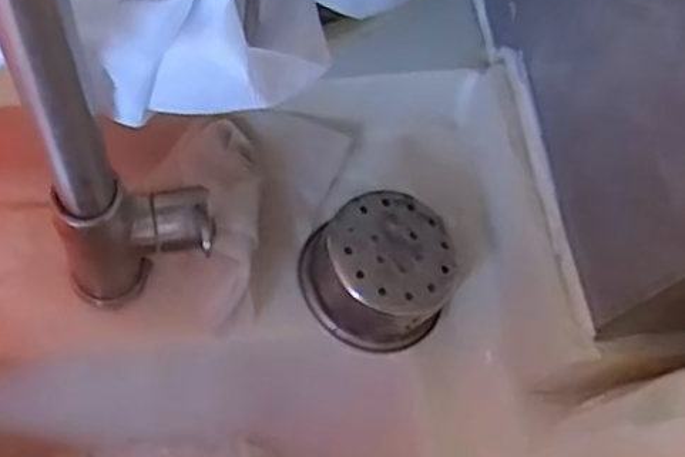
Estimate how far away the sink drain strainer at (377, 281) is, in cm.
40.0
